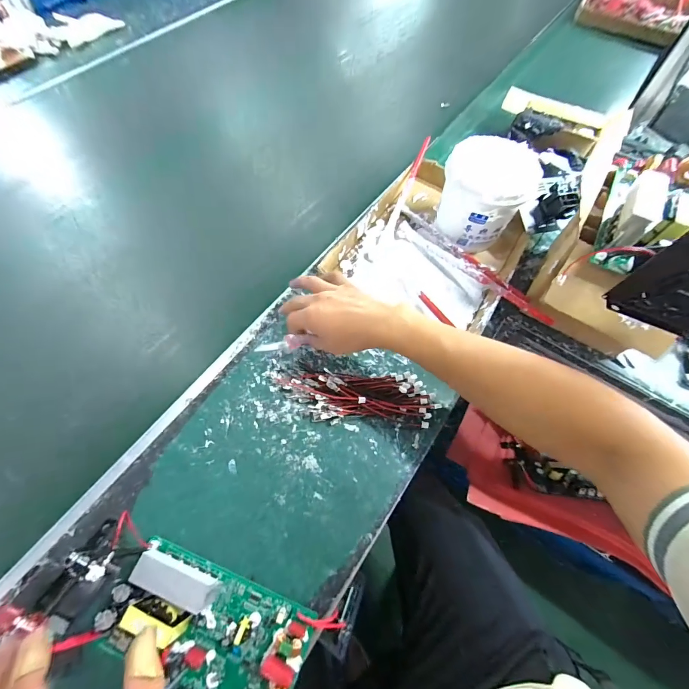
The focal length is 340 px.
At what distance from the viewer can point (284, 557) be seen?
0.360 metres

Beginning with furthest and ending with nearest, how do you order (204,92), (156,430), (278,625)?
(204,92) → (156,430) → (278,625)

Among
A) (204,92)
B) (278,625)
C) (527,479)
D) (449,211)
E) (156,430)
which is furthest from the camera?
(204,92)

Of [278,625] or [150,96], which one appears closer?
[278,625]

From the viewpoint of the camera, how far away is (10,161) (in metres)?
0.763

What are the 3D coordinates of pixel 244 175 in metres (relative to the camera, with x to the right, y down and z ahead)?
(-0.293, -0.496, 1.002)

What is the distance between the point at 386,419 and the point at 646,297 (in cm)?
28.6

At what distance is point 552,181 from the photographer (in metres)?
0.541

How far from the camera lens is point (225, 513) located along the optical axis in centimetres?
37.7

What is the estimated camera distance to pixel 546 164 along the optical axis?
0.603 m

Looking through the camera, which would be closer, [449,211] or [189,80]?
[449,211]

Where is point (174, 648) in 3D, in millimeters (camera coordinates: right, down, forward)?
(-158, 282, 317)

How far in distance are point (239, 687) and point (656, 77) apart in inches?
44.96

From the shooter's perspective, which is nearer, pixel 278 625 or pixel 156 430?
pixel 278 625

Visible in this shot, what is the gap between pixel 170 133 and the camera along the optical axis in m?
0.884

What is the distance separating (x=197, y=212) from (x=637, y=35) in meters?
1.397

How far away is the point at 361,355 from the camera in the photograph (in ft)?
1.527

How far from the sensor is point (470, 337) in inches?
12.61

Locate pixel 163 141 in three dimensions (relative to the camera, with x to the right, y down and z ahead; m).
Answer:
(-0.469, -0.526, 0.884)

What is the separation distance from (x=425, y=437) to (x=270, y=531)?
0.671 feet

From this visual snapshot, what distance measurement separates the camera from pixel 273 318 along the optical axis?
48.9 cm

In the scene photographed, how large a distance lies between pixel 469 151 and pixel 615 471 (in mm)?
429

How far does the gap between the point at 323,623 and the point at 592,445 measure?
30.0cm
